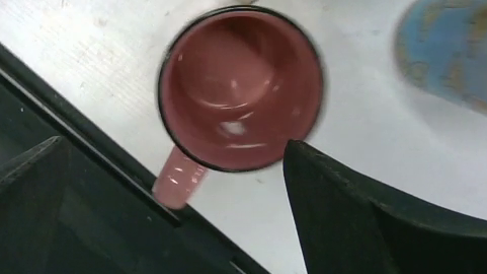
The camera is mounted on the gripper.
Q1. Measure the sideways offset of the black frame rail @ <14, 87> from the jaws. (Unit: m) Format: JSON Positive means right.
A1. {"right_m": -0.138}

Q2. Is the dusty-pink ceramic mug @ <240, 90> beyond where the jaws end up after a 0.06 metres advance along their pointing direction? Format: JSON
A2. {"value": true}

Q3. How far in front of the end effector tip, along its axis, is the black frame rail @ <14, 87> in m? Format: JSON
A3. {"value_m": 0.136}

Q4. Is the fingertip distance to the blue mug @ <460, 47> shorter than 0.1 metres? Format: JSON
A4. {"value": false}

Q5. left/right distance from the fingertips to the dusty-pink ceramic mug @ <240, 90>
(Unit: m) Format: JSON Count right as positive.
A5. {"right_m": 0.045}

